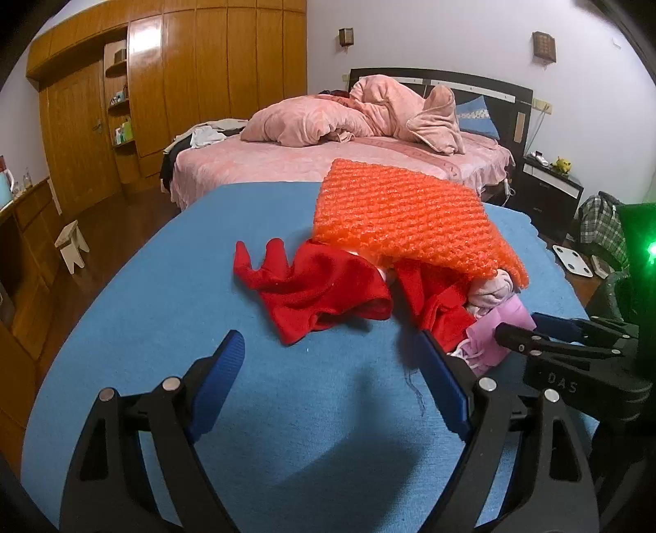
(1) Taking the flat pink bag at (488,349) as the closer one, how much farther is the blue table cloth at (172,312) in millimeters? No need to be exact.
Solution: 42
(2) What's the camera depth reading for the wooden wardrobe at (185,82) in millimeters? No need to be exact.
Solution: 1800
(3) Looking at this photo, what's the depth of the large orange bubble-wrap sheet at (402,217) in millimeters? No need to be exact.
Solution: 172
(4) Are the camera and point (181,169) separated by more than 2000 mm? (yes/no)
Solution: No.
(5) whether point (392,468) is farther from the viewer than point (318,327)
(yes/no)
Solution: No.
